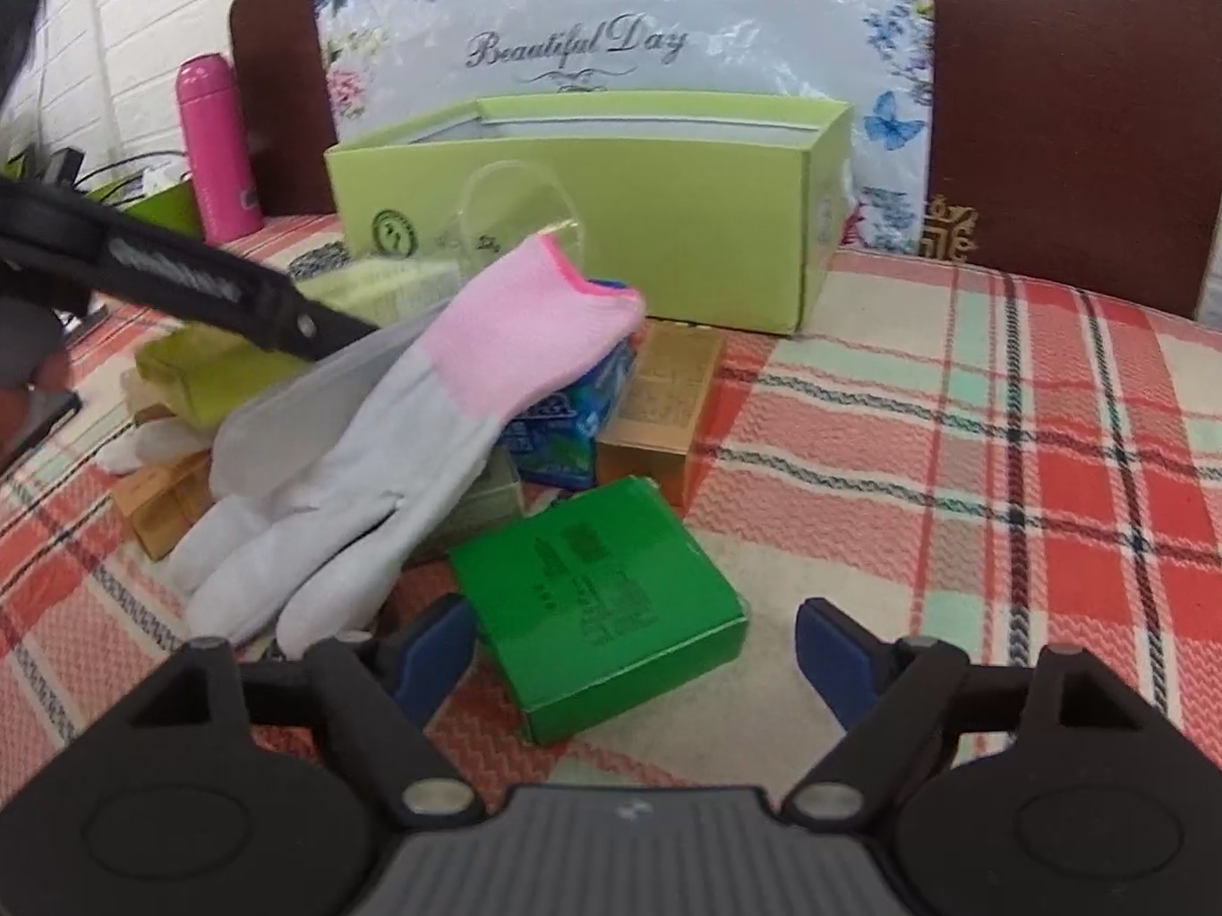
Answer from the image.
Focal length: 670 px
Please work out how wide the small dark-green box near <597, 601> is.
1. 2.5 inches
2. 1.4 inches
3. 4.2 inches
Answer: 1
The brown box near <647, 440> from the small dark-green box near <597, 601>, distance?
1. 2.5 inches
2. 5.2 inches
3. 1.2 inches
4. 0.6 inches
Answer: 1
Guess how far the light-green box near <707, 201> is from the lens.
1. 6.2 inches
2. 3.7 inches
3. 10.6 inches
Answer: 3
